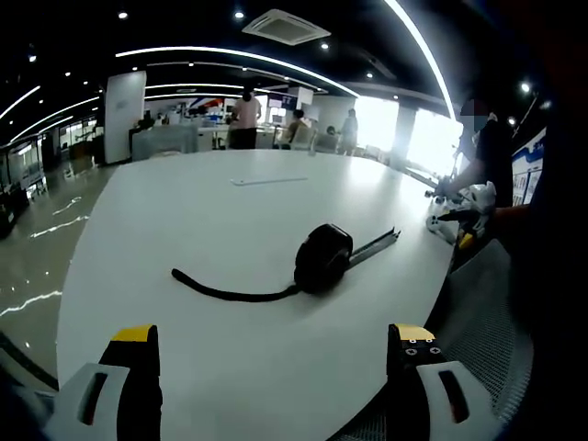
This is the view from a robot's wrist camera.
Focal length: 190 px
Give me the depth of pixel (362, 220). ~49.4cm
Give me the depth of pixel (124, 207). ~38.2cm
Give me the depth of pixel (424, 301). ~26.1cm
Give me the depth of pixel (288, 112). ~395.8cm
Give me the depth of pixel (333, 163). ~115.4cm
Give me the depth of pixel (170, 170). ~65.5cm
